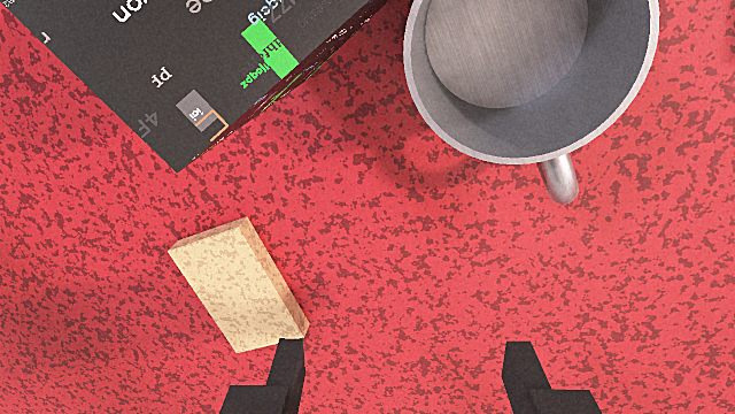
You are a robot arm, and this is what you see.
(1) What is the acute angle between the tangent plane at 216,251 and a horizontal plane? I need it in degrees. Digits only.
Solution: 0
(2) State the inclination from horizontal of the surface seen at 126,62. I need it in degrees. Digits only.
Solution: 32
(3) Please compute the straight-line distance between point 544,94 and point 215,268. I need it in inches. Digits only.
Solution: 8
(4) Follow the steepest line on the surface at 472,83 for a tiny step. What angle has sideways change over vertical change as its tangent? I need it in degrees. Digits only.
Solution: 90
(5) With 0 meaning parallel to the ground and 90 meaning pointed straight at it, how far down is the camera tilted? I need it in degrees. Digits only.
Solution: 62
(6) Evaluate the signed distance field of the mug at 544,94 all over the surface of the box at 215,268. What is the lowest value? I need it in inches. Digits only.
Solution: 5
